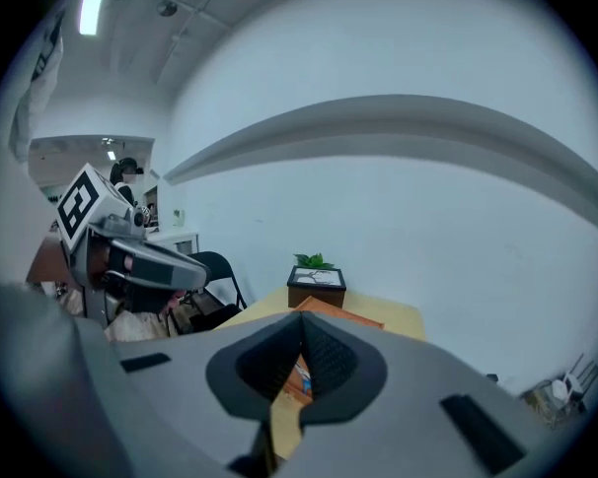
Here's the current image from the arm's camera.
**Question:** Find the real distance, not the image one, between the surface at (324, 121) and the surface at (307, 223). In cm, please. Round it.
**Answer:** 48

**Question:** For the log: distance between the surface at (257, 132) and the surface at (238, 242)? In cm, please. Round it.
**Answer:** 77

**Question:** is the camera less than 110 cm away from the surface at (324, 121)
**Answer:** Yes

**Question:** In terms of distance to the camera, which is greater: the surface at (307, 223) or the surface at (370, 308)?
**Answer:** surface at (307, 223)

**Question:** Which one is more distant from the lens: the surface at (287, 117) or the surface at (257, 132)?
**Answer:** surface at (257, 132)

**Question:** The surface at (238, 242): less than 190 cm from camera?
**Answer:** Yes

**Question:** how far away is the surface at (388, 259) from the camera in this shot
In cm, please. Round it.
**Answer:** 55

